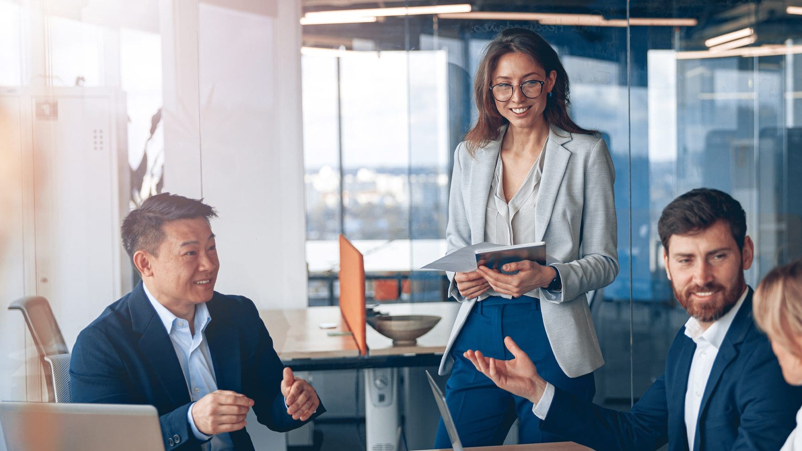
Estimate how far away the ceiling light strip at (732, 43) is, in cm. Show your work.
Opposite edges: (709, 51), (756, 37)
Physical size ≈ 24.6 cm
Apparent size = √((756 - 709)² + (51 - 37)²) = 49 px
Focal length ≈ 760 px
Distance from the camera = focal length · physical size / apparent size = 760 · 24.6 / 49 = 381.6 cm
